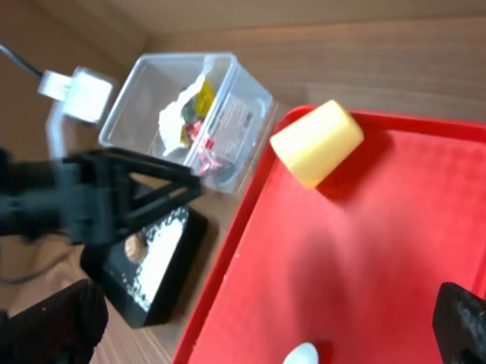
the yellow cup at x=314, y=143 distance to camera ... 397 millimetres
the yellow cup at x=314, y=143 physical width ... 83 millimetres
